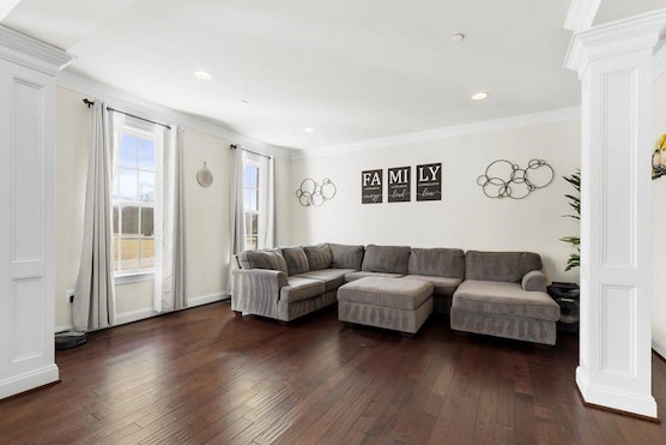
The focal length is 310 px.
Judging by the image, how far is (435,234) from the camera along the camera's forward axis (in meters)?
4.93

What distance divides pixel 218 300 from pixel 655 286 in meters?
5.19

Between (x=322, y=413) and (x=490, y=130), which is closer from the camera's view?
(x=322, y=413)

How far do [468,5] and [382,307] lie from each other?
9.00 feet

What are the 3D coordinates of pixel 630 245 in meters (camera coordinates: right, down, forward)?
(1.86, 0.14, 1.98)

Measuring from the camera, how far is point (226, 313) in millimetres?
4159

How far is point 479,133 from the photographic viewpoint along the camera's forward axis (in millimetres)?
4618

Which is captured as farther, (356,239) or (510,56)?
(356,239)

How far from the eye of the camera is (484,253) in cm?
435

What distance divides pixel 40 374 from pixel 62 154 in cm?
217

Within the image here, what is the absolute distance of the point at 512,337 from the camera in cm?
310

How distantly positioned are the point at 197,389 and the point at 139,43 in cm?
279

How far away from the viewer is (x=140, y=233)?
13.0 feet

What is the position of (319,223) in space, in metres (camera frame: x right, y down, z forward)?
(-0.28, 0.03, 6.03)

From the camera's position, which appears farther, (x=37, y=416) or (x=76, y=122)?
(x=76, y=122)

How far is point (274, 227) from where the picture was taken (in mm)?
5801

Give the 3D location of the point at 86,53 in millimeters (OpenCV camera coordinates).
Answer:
(-2193, -1499, 2727)

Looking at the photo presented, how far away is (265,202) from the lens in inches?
230

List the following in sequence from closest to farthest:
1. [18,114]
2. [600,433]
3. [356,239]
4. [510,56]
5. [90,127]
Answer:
[600,433] → [18,114] → [510,56] → [90,127] → [356,239]

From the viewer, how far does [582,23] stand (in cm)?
211

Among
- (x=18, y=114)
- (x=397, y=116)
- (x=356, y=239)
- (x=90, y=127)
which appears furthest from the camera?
(x=356, y=239)

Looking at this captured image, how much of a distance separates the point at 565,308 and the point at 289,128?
4.27 meters

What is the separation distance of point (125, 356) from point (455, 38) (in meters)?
3.92
